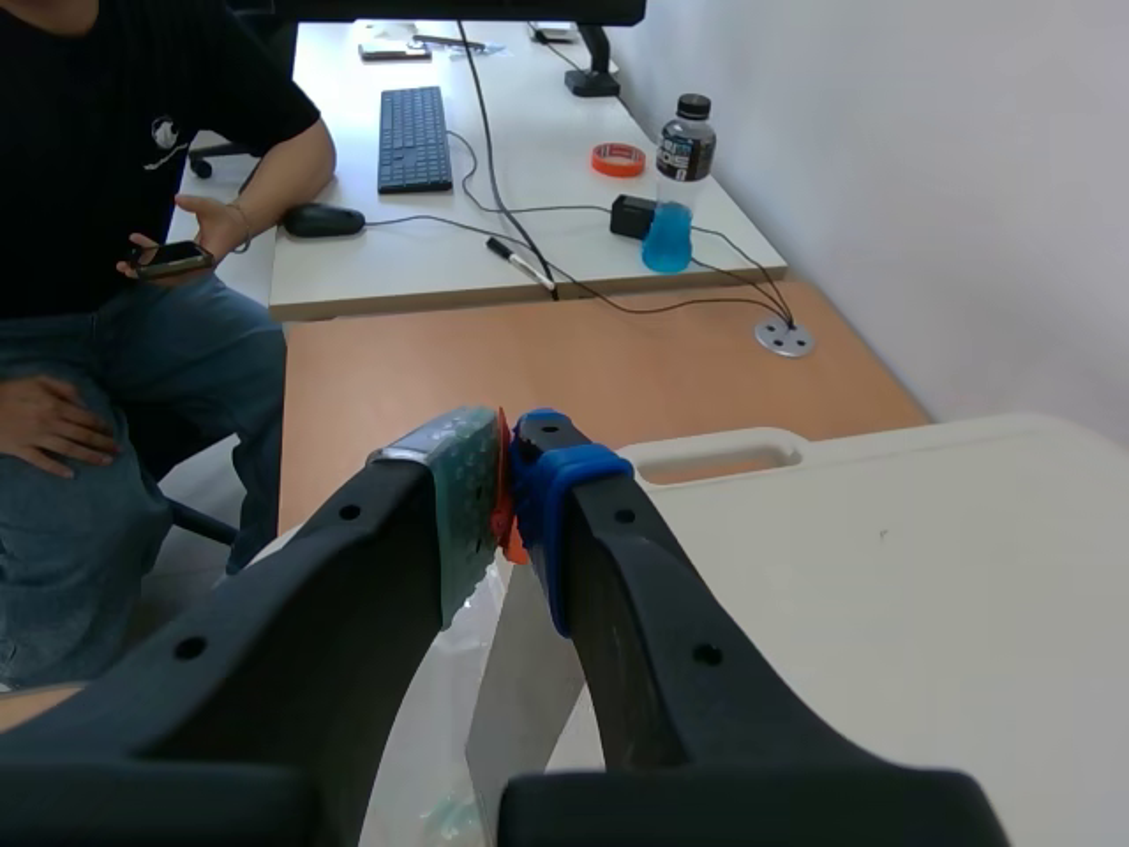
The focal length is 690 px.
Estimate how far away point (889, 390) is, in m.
0.799
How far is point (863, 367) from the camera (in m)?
0.825
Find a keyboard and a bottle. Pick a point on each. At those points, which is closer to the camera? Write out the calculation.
Keyboard: pixel (413, 122), depth ≈ 118.8 cm
Bottle: pixel (688, 145), depth ≈ 80.8 cm
Comparison: 80.8 < 118.8
Answer: bottle
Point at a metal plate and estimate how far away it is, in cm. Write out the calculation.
Location: (794, 343)
Opposite edges: (755, 328), (813, 348)
Apparent span = sqrt((813 - 755)^2 + (348 - 328)^2) = 61 px
Actual span ≈ 7.4 cm
Depth = focal length * actual span / apparent span = 690 * 7.4 / 61 = 83.7 cm
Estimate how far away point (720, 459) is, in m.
0.426
